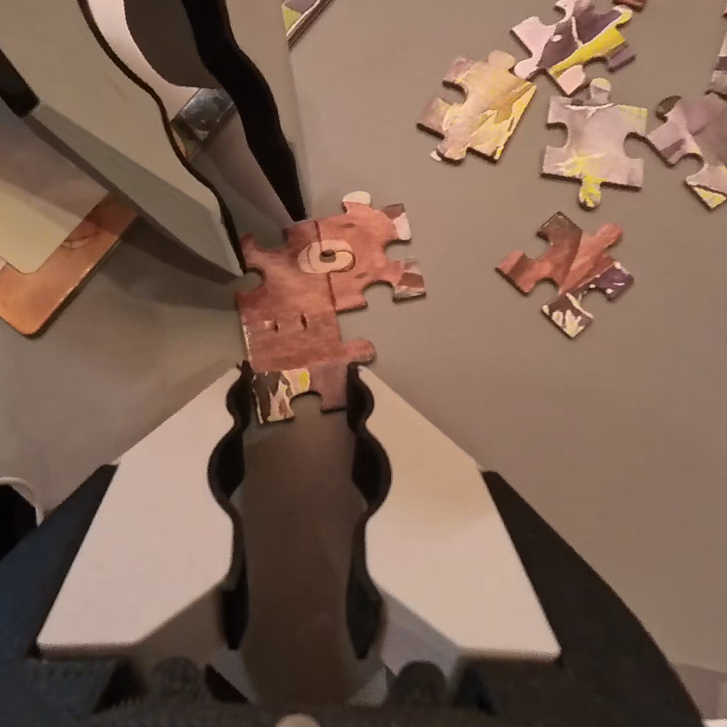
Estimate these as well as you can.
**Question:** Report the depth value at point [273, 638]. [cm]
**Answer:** The distance between the lens and point [273, 638] is 13.3 centimetres.

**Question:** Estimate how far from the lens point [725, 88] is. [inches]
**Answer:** Point [725, 88] is at a depth of 8.0 inches.

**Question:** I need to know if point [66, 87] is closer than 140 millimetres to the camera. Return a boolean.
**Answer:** True

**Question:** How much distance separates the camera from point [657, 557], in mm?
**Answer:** Looking through the camera, point [657, 557] is about 153 millimetres away.

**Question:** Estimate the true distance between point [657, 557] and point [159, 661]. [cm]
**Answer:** Going straight from point [657, 557] to point [159, 661] covers 15.1 centimetres.

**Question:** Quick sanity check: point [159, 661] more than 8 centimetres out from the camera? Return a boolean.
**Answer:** False

